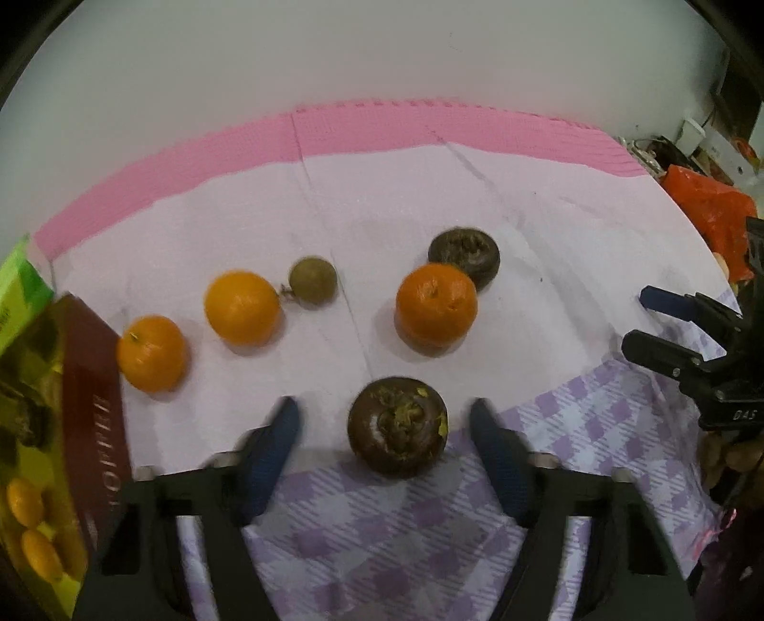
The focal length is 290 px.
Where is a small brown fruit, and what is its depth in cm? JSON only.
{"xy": [313, 280], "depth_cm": 14.1}
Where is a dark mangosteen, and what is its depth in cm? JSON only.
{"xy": [397, 426], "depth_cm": 10.1}
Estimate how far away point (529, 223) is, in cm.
19.8
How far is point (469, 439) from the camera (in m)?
0.122
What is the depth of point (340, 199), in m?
0.200
